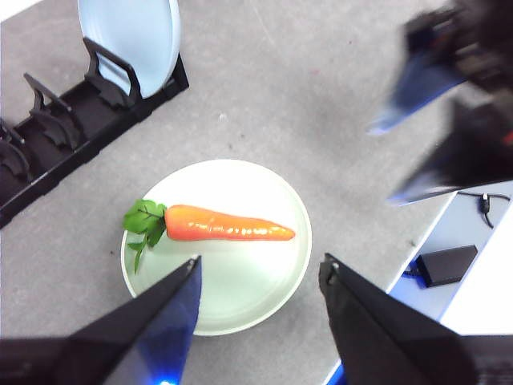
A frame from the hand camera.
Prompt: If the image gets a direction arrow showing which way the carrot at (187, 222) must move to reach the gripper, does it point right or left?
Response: right

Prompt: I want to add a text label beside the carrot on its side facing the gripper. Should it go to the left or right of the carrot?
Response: right

